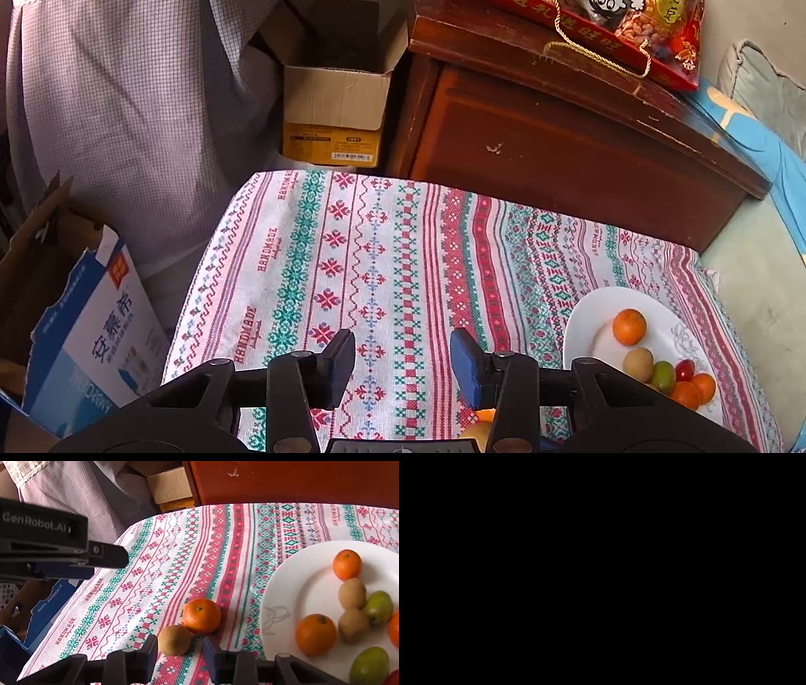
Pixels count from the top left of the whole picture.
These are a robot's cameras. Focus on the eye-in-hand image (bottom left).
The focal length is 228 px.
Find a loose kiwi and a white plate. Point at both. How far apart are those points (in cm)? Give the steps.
Loose kiwi: pixel (174, 639), depth ≈ 17.8 cm
White plate: pixel (298, 577), depth ≈ 19.4 cm
Difference in the image plane ≈ 12.7 cm
Depth difference = 19.4 - 17.8 = 1.6 cm
Total distance = √(difference in the image plane² + depth difference²) = √(12.7² + 1.6²) = 12.8 cm
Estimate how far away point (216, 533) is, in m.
0.303
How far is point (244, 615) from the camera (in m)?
0.197
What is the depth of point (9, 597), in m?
0.547
